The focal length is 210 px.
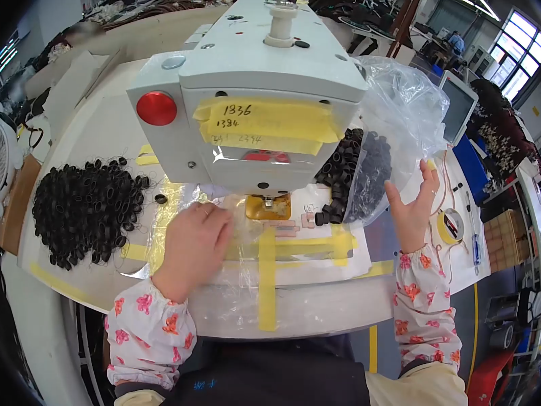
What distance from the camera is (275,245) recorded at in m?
0.31

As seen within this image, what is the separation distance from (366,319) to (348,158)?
290mm

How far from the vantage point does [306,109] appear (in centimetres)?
11.3

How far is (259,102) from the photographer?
10.9cm

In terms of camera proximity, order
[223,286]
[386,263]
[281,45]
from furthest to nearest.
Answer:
1. [386,263]
2. [223,286]
3. [281,45]

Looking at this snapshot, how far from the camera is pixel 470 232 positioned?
37.3 centimetres

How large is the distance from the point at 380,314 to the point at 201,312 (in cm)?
28.6

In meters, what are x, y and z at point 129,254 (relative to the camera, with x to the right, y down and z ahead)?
(-0.232, 0.084, 0.276)

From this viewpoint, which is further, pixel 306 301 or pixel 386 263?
pixel 386 263

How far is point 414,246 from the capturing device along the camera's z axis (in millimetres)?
247

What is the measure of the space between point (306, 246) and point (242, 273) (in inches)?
4.20

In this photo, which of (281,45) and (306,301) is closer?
(281,45)

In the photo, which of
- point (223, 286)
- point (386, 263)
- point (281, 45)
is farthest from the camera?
point (386, 263)

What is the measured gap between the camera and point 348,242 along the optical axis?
0.33m

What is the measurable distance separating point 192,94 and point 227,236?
0.19 meters

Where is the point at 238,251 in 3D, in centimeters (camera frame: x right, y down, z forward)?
(-4.6, 7.0, 29.4)

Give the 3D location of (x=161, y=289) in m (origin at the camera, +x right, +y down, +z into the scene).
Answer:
(-0.129, 0.100, 0.204)

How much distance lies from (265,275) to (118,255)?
0.25 meters

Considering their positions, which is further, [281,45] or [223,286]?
[223,286]

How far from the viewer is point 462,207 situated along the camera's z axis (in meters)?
0.42

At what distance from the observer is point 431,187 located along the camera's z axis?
0.24 meters

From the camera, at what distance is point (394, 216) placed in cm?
26.0

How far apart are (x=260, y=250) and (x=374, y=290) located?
202 mm
